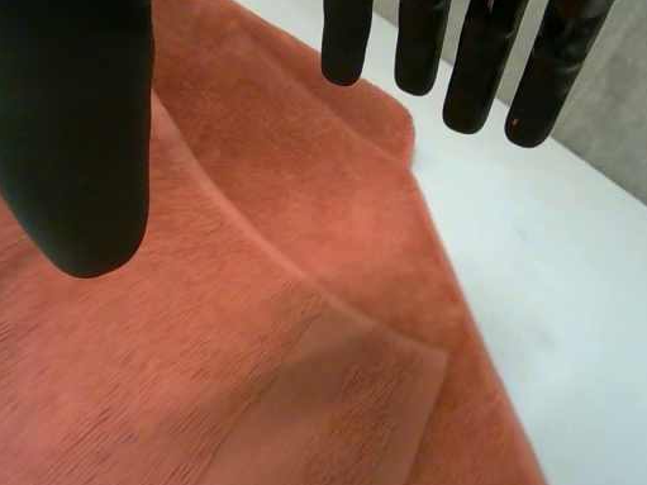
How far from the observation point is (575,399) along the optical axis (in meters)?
0.318

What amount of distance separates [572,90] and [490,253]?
0.338 meters

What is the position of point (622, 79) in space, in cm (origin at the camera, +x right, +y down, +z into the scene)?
(34.9, -19.1, 56.0)

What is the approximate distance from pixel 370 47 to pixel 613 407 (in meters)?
0.522

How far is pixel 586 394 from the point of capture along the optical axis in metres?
0.324

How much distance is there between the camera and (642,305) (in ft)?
1.358

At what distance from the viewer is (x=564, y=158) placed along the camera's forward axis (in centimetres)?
59.7

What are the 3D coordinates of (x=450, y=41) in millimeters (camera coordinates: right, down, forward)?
(187, -297, 715)

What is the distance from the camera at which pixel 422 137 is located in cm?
50.9

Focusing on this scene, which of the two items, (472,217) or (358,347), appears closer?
(358,347)

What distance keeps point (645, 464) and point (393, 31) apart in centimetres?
65.6

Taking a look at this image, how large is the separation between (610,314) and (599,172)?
0.277 m

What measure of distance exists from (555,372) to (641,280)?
0.185 meters

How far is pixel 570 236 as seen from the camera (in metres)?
0.459

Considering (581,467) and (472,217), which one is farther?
(472,217)

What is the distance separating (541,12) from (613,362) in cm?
46.1

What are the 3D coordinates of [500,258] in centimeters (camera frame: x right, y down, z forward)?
(14.2, 1.3, 39.7)

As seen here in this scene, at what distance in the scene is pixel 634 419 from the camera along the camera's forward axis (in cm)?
32.0

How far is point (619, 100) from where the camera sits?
1.863 feet

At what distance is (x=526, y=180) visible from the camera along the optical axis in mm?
515
